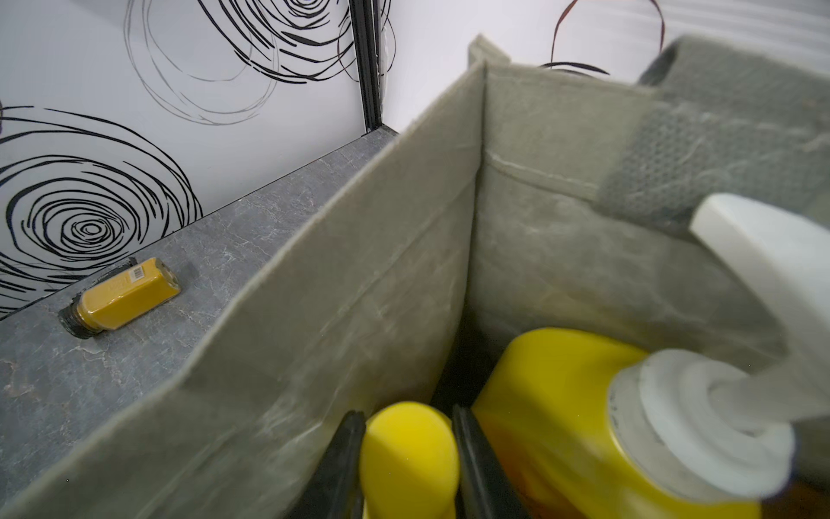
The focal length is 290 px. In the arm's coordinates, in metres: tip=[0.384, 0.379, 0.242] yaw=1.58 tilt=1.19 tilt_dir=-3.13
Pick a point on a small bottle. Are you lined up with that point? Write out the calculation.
Small bottle: at (408, 453)
Spot straight below the gripper: (408, 423)
Error right in the picture ≈ 0.000 m
Error up in the picture ≈ -0.011 m
Picture right, in the arm's axes = (cos(yaw), sin(yaw)) = (cos(1.58), sin(1.58)) = (-0.009, 1.000)
Picture up, in the arm's axes = (-sin(yaw), cos(yaw)) = (-1.000, -0.009)
Move = error right × picture right + error up × picture up = 0.000 × (-0.009, 1.000) + (-0.011) × (-1.000, -0.009) = (0.011, 0.000) m
Goal = tip + move = (0.384, 0.379) + (0.011, 0.000) = (0.395, 0.379) m
Length of the move = √(0.011² + 0.000²) = 0.011 m
Lined up (within 0.02 m)? 0.011 < 0.02, so yes
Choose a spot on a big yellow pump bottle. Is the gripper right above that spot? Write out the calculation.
Big yellow pump bottle: at (561, 427)
Spot straight below the gripper: (408, 423)
Error right in the picture ≈ 0.056 m
Error up in the picture ≈ 0.002 m
Picture right, in the arm's axes = (cos(yaw), sin(yaw)) = (cos(1.58), sin(1.58)) = (-0.009, 1.000)
Picture up, in the arm's axes = (-sin(yaw), cos(yaw)) = (-1.000, -0.009)
Move = error right × picture right + error up × picture up = 0.056 × (-0.009, 1.000) + 0.002 × (-1.000, -0.009) = (-0.003, 0.056) m
Goal = tip + move = (0.384, 0.379) + (-0.003, 0.056) = (0.381, 0.435) m
Length of the move = √((-0.003)² + 0.056²) = 0.056 m
Lined up (within 0.02 m)? 0.056 ≥ 0.02, so no
